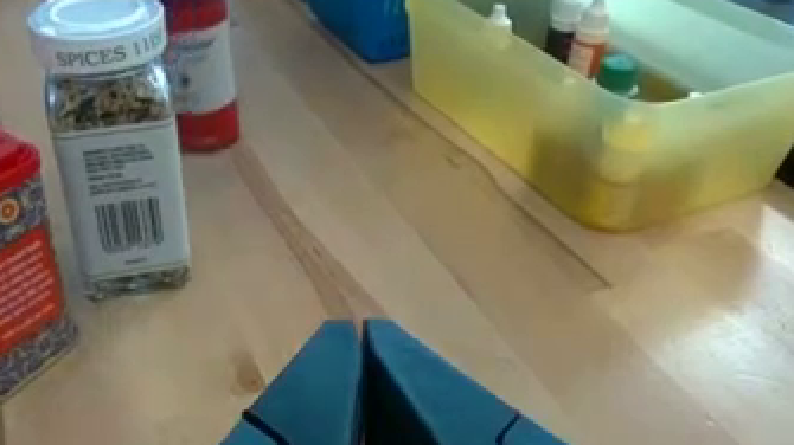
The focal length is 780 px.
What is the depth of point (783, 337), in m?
0.28
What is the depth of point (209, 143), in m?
0.38
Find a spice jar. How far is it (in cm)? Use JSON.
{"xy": [98, 29], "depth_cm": 24.3}
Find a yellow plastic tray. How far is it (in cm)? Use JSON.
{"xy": [629, 162], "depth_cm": 31.3}
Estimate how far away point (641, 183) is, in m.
0.32
